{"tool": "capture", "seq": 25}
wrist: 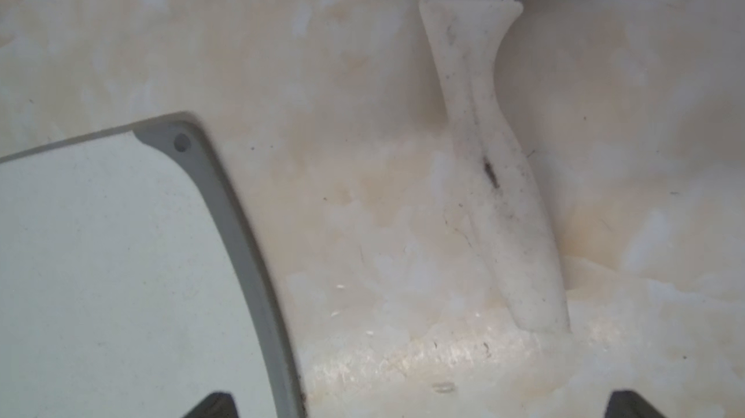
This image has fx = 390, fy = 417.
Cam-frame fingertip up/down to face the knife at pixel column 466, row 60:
Up.
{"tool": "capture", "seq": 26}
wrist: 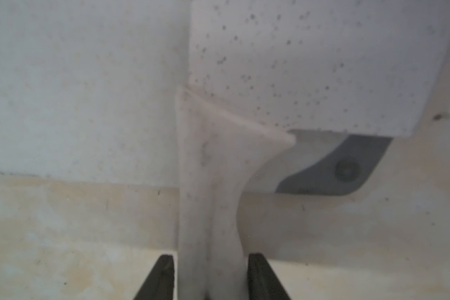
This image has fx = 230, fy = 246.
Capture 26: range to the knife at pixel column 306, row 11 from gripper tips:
8.7 cm.
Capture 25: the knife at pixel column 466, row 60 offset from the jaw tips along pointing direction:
7.2 cm.
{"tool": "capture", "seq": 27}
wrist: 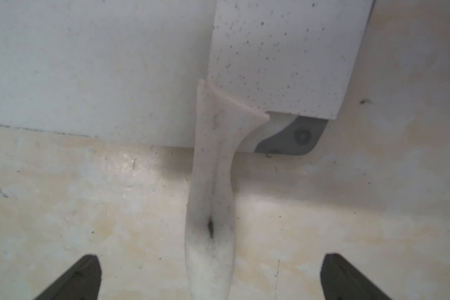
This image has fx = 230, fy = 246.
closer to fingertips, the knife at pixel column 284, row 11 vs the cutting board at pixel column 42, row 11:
The knife.
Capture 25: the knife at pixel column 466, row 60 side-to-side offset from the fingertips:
Right 1.4 cm.
